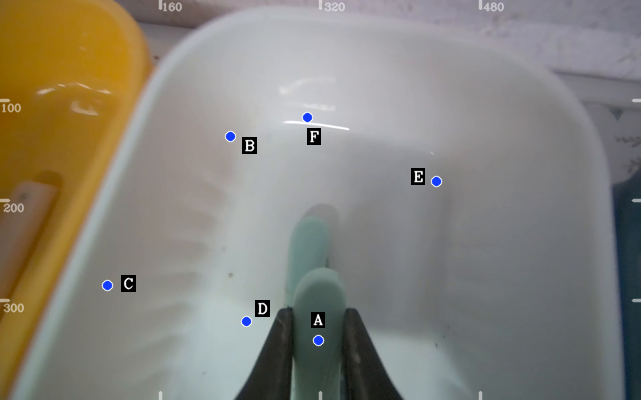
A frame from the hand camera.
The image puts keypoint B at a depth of 0.124 m.
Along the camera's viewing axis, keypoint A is 0.094 m out.
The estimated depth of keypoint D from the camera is 0.127 m.
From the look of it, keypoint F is 0.141 m from the camera.
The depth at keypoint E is 0.136 m.
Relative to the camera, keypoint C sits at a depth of 0.083 m.
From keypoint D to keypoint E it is 0.135 m.
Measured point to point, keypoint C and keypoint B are 0.080 m apart.
